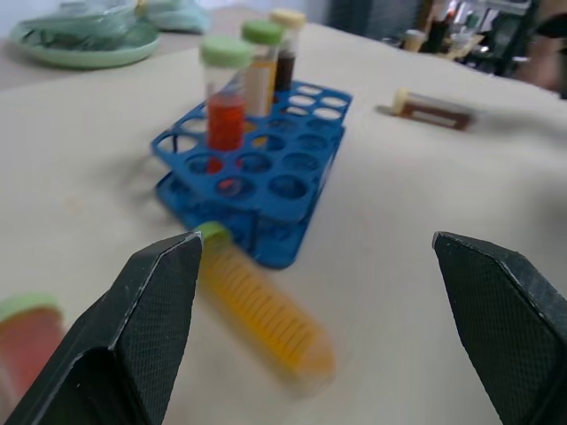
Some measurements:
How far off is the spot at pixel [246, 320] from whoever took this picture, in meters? about 0.195 meters
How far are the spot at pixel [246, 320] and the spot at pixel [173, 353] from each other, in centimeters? about 12.1 centimeters
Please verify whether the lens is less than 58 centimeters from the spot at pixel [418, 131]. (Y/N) Y
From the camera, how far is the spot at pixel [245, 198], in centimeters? about 22.9 centimeters
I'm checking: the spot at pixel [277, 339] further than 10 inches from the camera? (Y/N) N
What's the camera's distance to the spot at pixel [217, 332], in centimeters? about 19.3 centimeters
